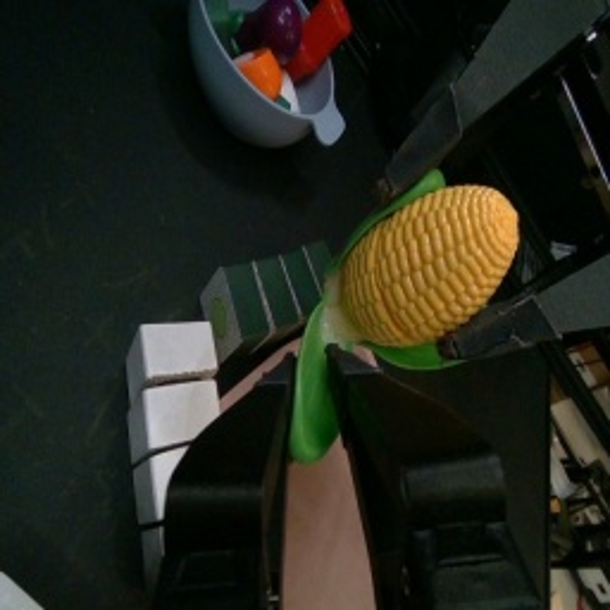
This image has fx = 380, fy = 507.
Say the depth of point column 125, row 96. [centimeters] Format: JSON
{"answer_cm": 24.8}
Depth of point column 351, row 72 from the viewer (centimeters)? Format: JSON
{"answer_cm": 44.3}
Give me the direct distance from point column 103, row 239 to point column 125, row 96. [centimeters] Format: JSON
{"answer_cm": 8.4}
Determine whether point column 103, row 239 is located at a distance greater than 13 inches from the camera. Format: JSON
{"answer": false}
